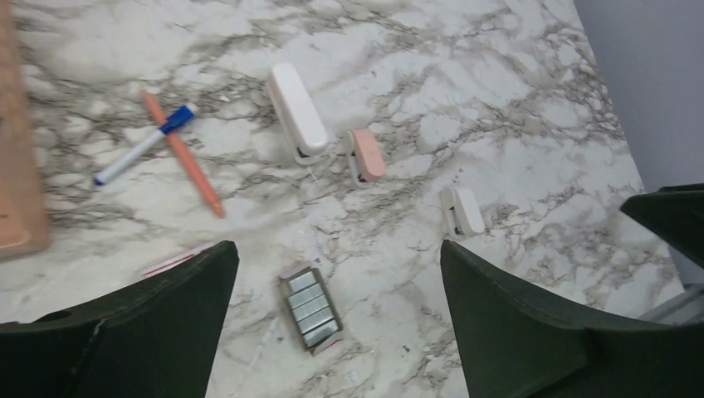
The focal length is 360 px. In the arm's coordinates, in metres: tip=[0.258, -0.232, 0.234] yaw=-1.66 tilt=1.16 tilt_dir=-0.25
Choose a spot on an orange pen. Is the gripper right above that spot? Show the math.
Orange pen: pixel (188, 157)
Spot straight below the gripper: (264, 278)
Error right in the picture ≈ -0.079 m
Error up in the picture ≈ 0.110 m
Picture right, in the arm's axes = (cos(yaw), sin(yaw)) = (cos(-1.66), sin(-1.66)) = (-0.089, -0.996)
Picture up, in the arm's axes = (-sin(yaw), cos(yaw)) = (0.996, -0.089)
Move = error right · picture right + error up · picture up = -0.079 · (-0.089, -0.996) + 0.110 · (0.996, -0.089) = (0.117, 0.069) m
New position = tip + move = (0.258, -0.232) + (0.117, 0.069) = (0.375, -0.163) m
Distance to move = √(0.117² + 0.069²) = 0.136 m
Lined up (within 0.02 m)? 0.136 ≥ 0.02, so no
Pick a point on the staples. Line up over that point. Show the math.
Staples: pixel (311, 308)
Spot straight below the gripper: (264, 278)
Error right in the picture ≈ 0.047 m
Error up in the picture ≈ -0.028 m
Picture right, in the arm's axes = (cos(yaw), sin(yaw)) = (cos(-1.66), sin(-1.66)) = (-0.089, -0.996)
Picture up, in the arm's axes = (-sin(yaw), cos(yaw)) = (0.996, -0.089)
Move = error right · picture right + error up · picture up = 0.047 · (-0.089, -0.996) + (-0.028) · (0.996, -0.089) = (-0.032, -0.044) m
New position = tip + move = (0.258, -0.232) + (-0.032, -0.044) = (0.226, -0.276) m
Distance to move = √((-0.032)² + (-0.044)²) = 0.054 m
Lined up before moving (within 0.02 m)? 0.054 ≥ 0.02, so no
